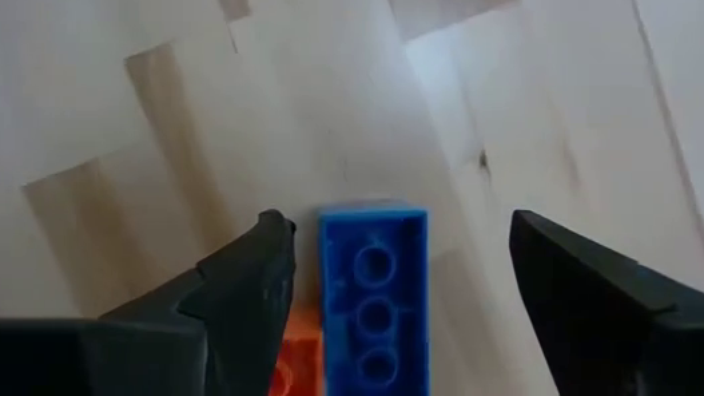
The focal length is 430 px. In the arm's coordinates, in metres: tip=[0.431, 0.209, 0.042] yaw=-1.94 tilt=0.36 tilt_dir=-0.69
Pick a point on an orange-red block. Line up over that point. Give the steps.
Orange-red block: pixel (294, 363)
Going straight down, the gripper lands at: (387, 218)
Gap right in the image: about -0.027 m
Gap up in the image: about -0.041 m
Image right, in the arm's axes = (cos(yaw), sin(yaw)) = (cos(-1.94), sin(-1.94)) = (-0.361, -0.933)
Image up, in the arm's axes = (-sin(yaw), cos(yaw)) = (0.933, -0.361)
Move = gap right * image right + gap up * image up = -0.027 * (-0.361, -0.933) + (-0.041) * (0.933, -0.361) = (-0.029, 0.040) m
Goal = tip + move = (0.431, 0.209) + (-0.029, 0.040) = (0.402, 0.249) m
Length of the move = sqrt((-0.029)^2 + 0.040^2) = 0.049 m
Lined up before the move (within 0.02 m)? 0.049 >= 0.02, so no
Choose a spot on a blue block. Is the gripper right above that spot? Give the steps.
Blue block: pixel (374, 296)
Going straight down, the gripper lands at: (387, 218)
Gap right in the image: about -0.003 m
Gap up in the image: about -0.023 m
Image right, in the arm's axes = (cos(yaw), sin(yaw)) = (cos(-1.94), sin(-1.94)) = (-0.361, -0.933)
Image up, in the arm's axes = (-sin(yaw), cos(yaw)) = (0.933, -0.361)
Move = gap right * image right + gap up * image up = -0.003 * (-0.361, -0.933) + (-0.023) * (0.933, -0.361) = (-0.020, 0.011) m
Goal = tip + move = (0.431, 0.209) + (-0.020, 0.011) = (0.411, 0.220) m
Length of the move = sqrt((-0.020)^2 + 0.011^2) = 0.023 m
Lined up (within 0.02 m)? 0.023 >= 0.02, so no
